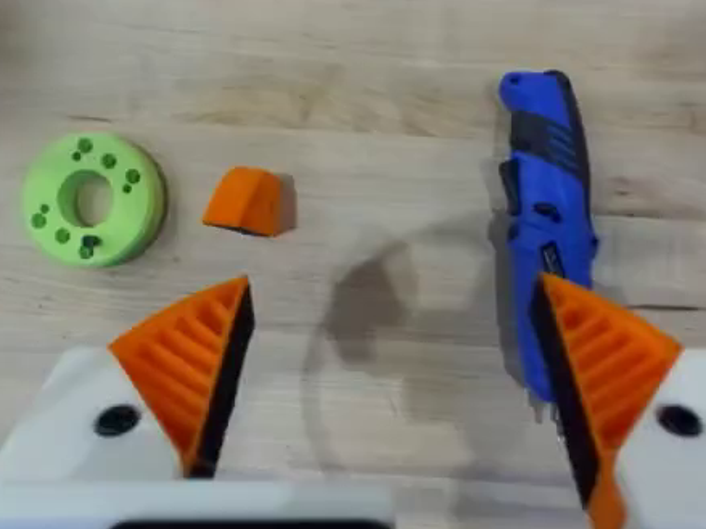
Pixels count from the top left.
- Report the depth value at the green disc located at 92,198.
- Looks like 412 mm.
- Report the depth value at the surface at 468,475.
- Looks like 387 mm.
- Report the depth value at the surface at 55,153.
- Looks like 396 mm.
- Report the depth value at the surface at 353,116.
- Looks like 399 mm.
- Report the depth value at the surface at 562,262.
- Looks like 343 mm.
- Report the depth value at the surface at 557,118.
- Looks like 351 mm.
